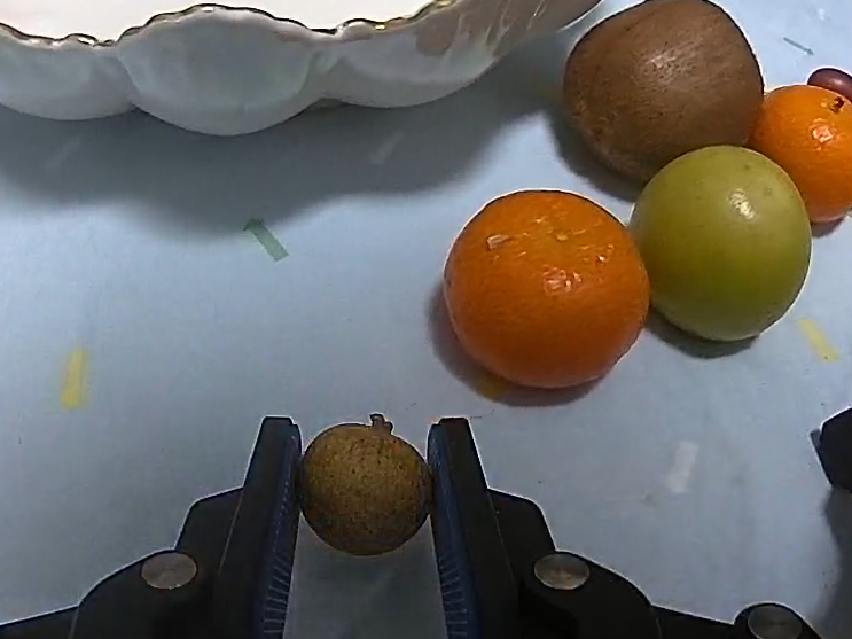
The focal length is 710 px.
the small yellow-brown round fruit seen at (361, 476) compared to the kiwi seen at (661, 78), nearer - The small yellow-brown round fruit
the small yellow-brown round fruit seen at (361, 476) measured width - 2.3 cm
